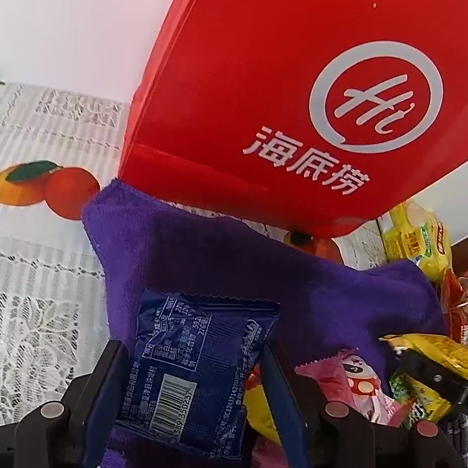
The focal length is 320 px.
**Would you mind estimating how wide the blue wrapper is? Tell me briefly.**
Best guess: 4.1 centimeters.

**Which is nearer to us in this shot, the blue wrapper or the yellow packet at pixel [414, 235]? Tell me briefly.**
Should be the blue wrapper.

